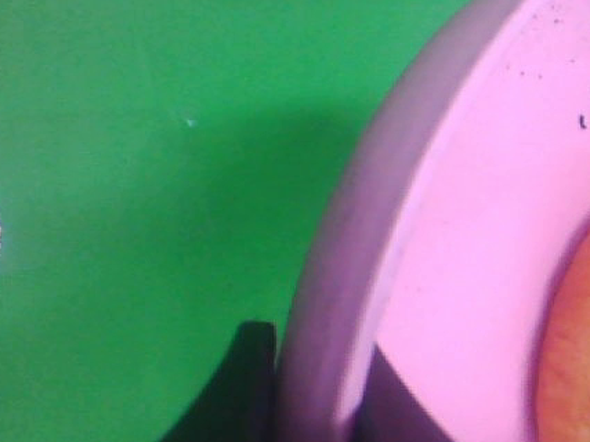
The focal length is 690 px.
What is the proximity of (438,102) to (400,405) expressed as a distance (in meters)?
0.04

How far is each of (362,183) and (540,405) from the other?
9.6 cm

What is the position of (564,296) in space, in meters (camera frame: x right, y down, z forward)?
(0.065, 0.018, 0.168)

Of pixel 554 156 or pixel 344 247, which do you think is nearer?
pixel 344 247

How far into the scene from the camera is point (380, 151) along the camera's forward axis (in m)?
0.10

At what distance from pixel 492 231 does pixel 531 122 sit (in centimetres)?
2.5

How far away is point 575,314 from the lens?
164 millimetres

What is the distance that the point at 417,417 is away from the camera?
0.294 ft

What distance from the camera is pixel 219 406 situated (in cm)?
8.8

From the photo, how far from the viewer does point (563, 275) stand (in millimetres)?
170

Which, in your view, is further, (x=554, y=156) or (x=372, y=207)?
(x=554, y=156)

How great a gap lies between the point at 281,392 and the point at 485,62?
5.6 cm

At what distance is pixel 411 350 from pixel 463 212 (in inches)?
1.21

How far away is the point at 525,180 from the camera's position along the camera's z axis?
154mm

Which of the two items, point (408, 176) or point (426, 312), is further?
point (426, 312)

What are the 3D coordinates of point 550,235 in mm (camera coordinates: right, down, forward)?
(61, 3, 164)

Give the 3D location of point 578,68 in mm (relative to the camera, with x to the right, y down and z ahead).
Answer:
(63, -34, 154)

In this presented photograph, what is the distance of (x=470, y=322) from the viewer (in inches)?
6.01

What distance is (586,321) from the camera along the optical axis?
0.16 meters

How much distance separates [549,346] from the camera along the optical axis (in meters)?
0.17
